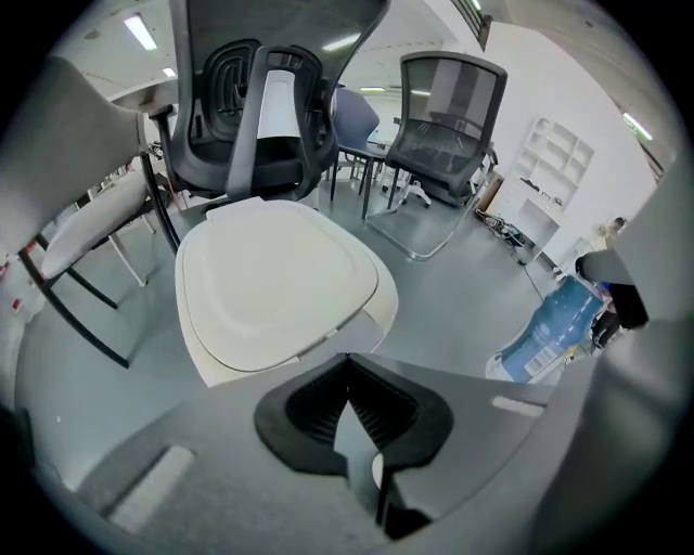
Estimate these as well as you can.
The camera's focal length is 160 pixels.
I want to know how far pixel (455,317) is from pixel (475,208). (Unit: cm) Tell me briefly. Roughly 209.1 centimetres in a straight line.
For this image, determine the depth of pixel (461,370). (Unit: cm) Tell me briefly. Approximately 49.8 centimetres.
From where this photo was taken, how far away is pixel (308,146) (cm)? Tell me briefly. Roughly 35.9 centimetres from the viewpoint.
